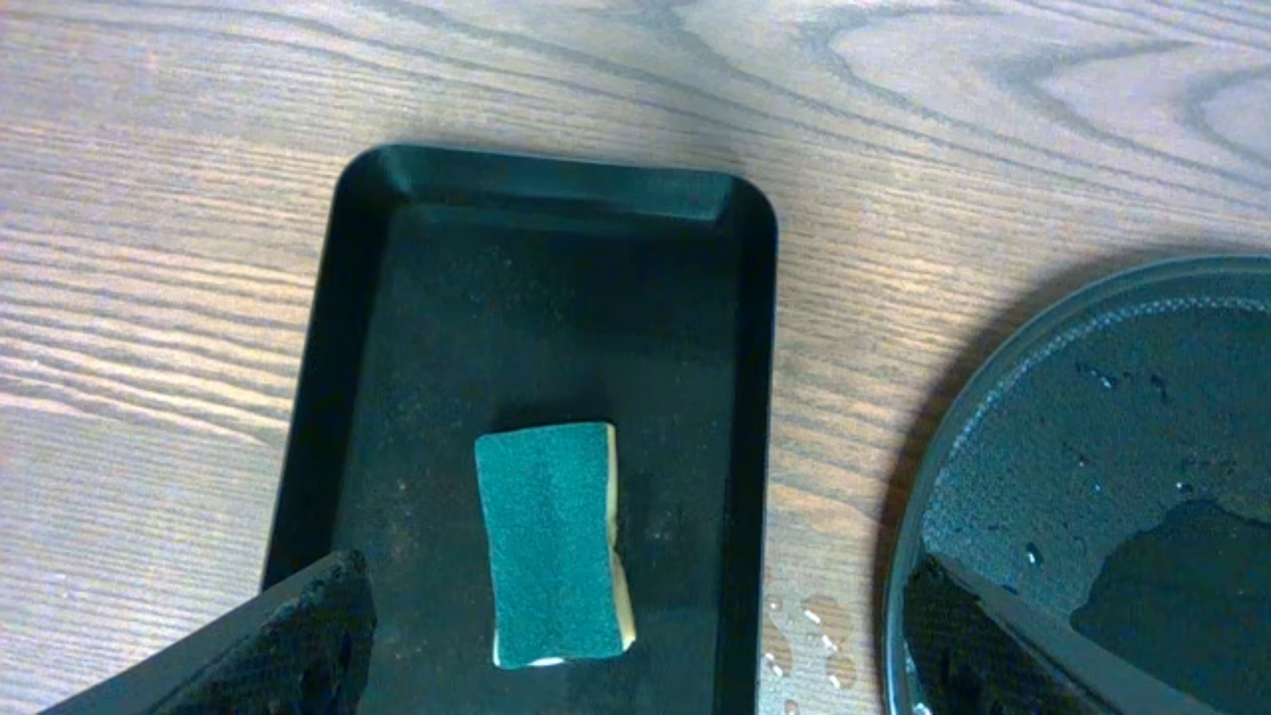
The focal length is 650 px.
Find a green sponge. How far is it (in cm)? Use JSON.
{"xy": [553, 541], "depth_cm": 24.7}
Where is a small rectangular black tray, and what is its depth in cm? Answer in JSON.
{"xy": [400, 320], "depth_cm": 29.9}
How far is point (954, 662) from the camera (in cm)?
8.3
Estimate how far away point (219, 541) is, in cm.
27.8
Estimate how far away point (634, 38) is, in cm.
33.8
